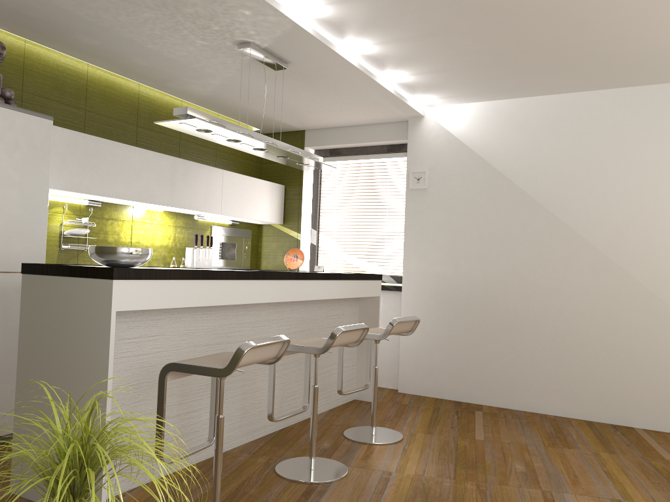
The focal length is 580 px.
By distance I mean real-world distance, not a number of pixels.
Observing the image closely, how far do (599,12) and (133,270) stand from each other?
9.88 feet

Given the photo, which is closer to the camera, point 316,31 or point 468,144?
point 316,31

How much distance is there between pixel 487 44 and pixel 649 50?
1.10 metres

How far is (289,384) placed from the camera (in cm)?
425

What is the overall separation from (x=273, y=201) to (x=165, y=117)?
1.47 m

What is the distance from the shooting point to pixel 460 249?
5.36m

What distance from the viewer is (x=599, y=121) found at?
4.84m

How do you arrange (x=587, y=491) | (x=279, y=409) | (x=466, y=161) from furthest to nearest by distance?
(x=466, y=161)
(x=279, y=409)
(x=587, y=491)

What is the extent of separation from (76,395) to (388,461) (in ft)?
6.12

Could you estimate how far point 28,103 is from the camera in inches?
163

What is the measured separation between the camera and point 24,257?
364cm

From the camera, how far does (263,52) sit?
4.01 meters

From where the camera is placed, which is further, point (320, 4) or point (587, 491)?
point (320, 4)

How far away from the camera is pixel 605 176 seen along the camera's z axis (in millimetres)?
4803

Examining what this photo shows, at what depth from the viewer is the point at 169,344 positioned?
318cm

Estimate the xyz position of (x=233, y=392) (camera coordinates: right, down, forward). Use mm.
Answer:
(-644, 897, 3676)

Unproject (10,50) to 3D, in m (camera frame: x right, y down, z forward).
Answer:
(-2.24, -1.39, 4.01)

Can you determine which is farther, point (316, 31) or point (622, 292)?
point (622, 292)

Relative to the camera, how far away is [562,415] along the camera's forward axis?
4.88m

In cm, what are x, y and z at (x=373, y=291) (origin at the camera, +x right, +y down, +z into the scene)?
(34, 35, 502)

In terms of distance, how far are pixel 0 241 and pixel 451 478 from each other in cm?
301

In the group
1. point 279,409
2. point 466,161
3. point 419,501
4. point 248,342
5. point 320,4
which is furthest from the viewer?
point 466,161

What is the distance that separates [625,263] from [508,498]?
250 cm
